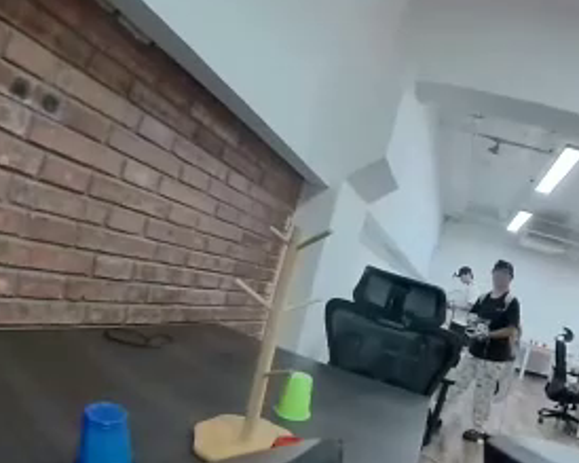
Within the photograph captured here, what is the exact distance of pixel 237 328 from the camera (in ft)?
4.39

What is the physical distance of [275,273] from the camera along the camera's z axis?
60.05 inches

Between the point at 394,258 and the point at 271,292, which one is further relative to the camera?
the point at 394,258

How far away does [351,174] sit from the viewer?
58.26 inches

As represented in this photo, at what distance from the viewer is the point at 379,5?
141.3cm

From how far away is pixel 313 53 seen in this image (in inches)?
44.21

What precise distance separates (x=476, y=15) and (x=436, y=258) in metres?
3.88

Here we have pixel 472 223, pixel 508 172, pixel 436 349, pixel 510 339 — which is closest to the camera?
pixel 436 349

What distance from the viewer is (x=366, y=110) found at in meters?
1.52

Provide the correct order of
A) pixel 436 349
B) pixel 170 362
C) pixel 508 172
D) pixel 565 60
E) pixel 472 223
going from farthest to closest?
pixel 472 223, pixel 508 172, pixel 565 60, pixel 436 349, pixel 170 362

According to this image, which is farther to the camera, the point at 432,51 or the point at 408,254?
the point at 408,254

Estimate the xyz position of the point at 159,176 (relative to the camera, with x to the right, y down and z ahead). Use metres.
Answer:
(-0.357, -0.151, 0.918)

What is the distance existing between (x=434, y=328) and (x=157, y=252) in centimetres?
90.2

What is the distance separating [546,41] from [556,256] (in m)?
3.98

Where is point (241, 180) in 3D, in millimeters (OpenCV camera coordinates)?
(-173, -182, 1213)

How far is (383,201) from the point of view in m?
2.20

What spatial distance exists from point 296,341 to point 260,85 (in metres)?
1.03

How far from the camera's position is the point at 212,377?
0.69 metres

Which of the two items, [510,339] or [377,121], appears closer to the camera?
[377,121]

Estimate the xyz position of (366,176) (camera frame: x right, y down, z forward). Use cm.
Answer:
(36.0, -27.3, 152.6)

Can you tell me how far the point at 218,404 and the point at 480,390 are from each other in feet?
8.69

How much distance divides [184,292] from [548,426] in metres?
3.80

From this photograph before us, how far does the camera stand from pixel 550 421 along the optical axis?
2.41 meters
